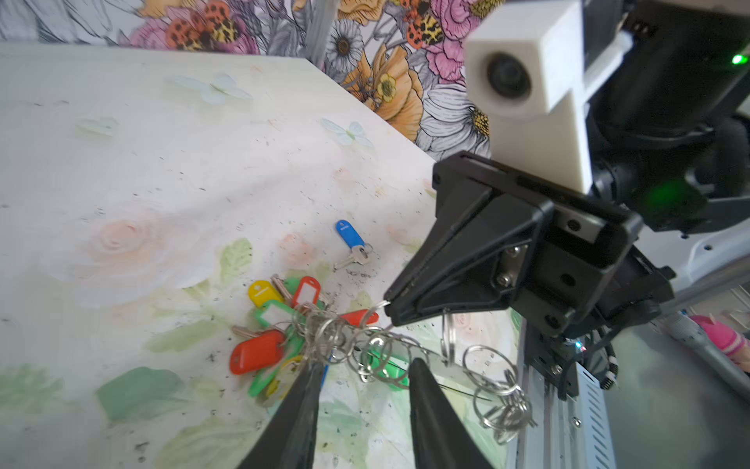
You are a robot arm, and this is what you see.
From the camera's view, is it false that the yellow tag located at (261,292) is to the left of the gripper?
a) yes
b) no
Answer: b) no
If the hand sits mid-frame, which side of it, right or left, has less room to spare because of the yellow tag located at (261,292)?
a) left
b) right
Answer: a) left
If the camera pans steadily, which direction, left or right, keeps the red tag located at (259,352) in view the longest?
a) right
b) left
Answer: b) left
